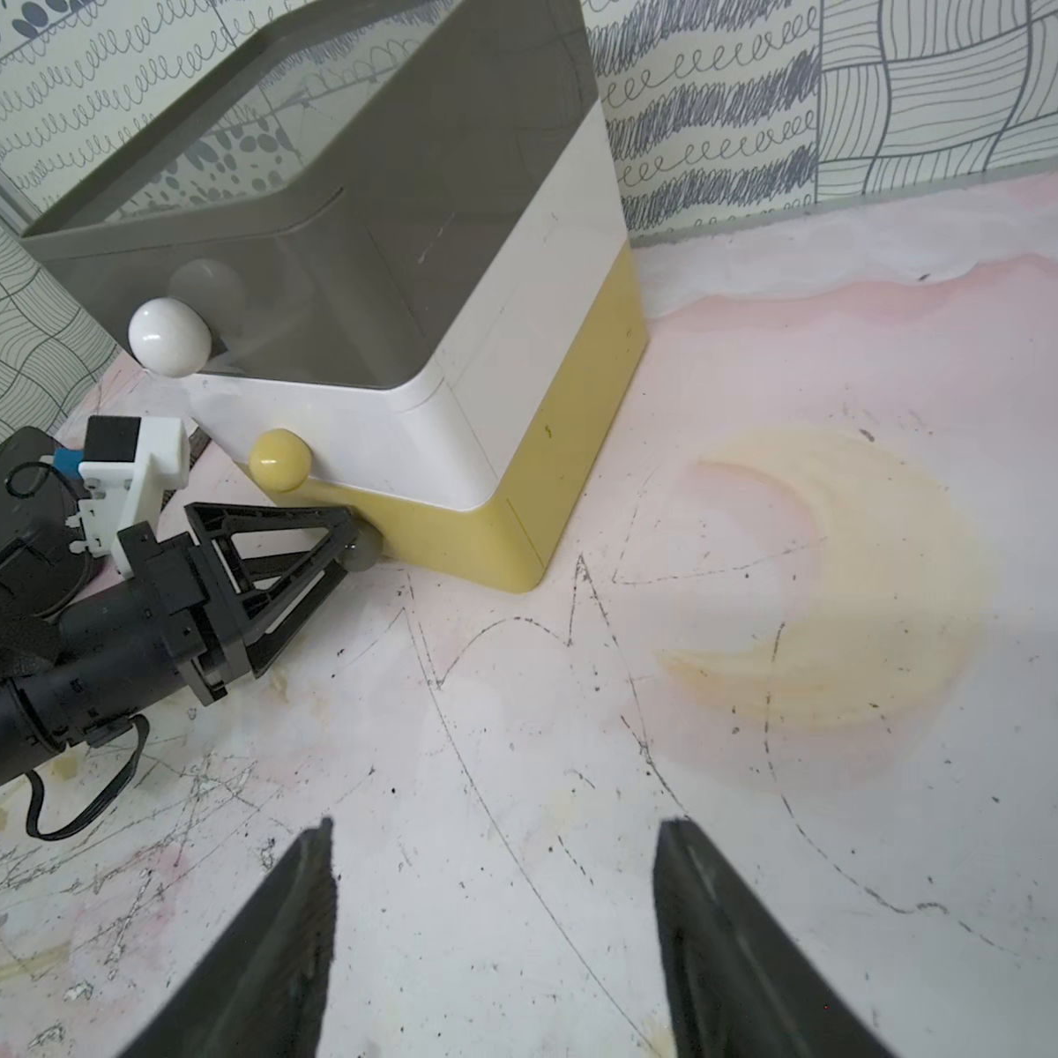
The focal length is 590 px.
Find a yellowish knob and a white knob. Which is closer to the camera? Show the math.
Yellowish knob: at (279, 460), depth: about 27.8 cm
White knob: at (167, 328), depth: about 22.7 cm
Comparison: 22.7 < 27.8
Closer: white knob
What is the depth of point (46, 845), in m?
0.349
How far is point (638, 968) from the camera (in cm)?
21.5
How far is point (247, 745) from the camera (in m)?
0.336
